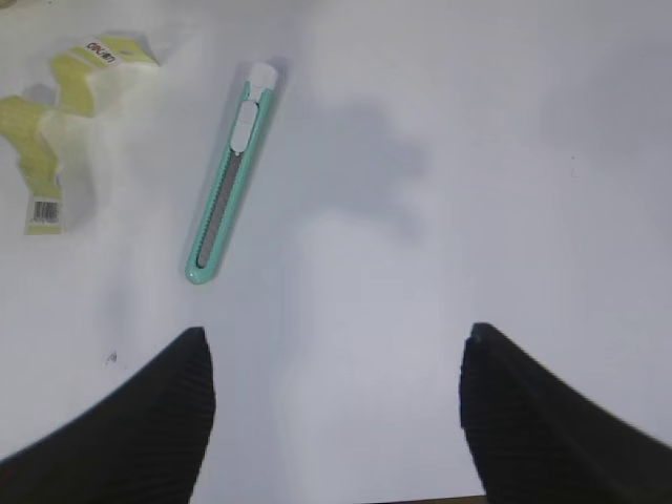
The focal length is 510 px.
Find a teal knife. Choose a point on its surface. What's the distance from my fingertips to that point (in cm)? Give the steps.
Where the fingertips would meet: at (333, 341), depth ≈ 12.1 cm
Teal knife: at (231, 189), depth ≈ 28.4 cm
Forward = object depth - fingertip depth = 28.4 - 12.1 = 16.3 cm
Right of the fingertips ≈ -5.8 cm
Down from the fingertips ≈ -4.9 cm
Distance = √(forward² + right² + down²) = √(16.3² + (-5.8)² + (-4.9)²) = 18.0 cm
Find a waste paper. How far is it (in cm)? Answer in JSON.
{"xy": [38, 161], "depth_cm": 27.7}
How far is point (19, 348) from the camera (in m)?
0.299
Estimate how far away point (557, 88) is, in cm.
28.3
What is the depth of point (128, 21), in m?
0.291
